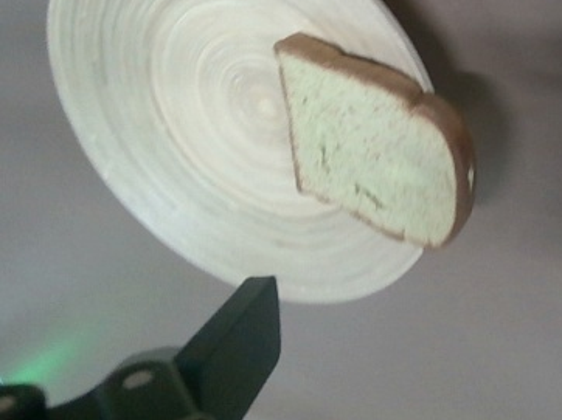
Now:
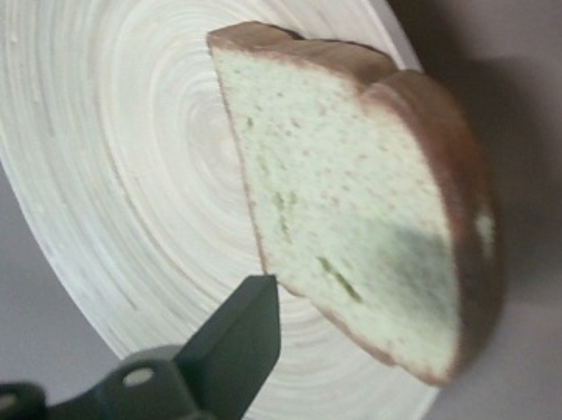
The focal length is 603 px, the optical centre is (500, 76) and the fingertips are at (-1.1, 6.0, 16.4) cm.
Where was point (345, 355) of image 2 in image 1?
[351, 236]
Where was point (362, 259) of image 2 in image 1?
[391, 187]
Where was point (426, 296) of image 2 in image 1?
[434, 208]
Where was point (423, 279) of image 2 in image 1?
[433, 200]
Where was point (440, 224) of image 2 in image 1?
[450, 176]
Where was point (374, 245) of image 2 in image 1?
[402, 181]
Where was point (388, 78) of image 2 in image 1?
[424, 100]
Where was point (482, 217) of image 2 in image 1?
[470, 171]
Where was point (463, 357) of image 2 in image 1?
[450, 236]
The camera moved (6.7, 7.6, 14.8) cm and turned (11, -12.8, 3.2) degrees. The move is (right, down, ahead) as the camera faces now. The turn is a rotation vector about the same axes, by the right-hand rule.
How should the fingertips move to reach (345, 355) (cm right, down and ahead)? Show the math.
In image 1: (351, 236)
Lens distortion: small
Without the rotation = (351, 236) rotated by (-11, 12.8, -3.2) degrees = (496, 367)
Parallax in x = 496 − 345 = 151 px
Pixels from centre = 496 − 500 = -4 px
Depth = (focal length × move right − pixels from centre × move ahead) ÷ parallax = (603 × 6.7 − (-4) × 14.8) ÷ 151 = (4040.1 − (-59.2)) ÷ 151 = 4099.3 ÷ 151 = 27.1 cm
Right of the camera ≈ -7.1 cm
Down from the camera ≈ 12.7 cm
Offset = (right, down, depth) − fingertips = (-7.1, 12.7, 27.1) − (-1.1, 6.0, 16.4) = (-6.0, 6.7, 10.7) cm
If I closed now, would that point be between the fingertips? no
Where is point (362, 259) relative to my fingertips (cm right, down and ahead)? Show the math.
In image 1: (391, 187)
Lens distortion: small
Without the rotation = (391, 187) rotated by (-11, 12.8, -3.2) degrees = (535, 313)
Parallax in x = 535 − 362 = 173 px
Pixels from centre = 535 − 500 = 35 px
Depth = (focal length × move right − pixels from centre × move ahead) ÷ parallax = (603 × 6.7 − 35 × 14.8) ÷ 173 = (4040.1 − 518) ÷ 173 = 3522.1 ÷ 173 = 20.4 cm
Right of the camera = (x − centre x) × depth ÷ focal length = (362 − 500) × 20.4 ÷ 603 = -4.7 cm
Down from the camera = (y − centre y) × depth ÷ focal length = (259 − 76) × 20.4 ÷ 603 = 6.2 cm
Offset = (right, down, depth) − fingertips = (-4.7, 6.2, 20.4) − (-1.1, 6.0, 16.4) = (-3.6, 0.2, 4.0) cm
If I closed now, would that point be between the fingertips? no
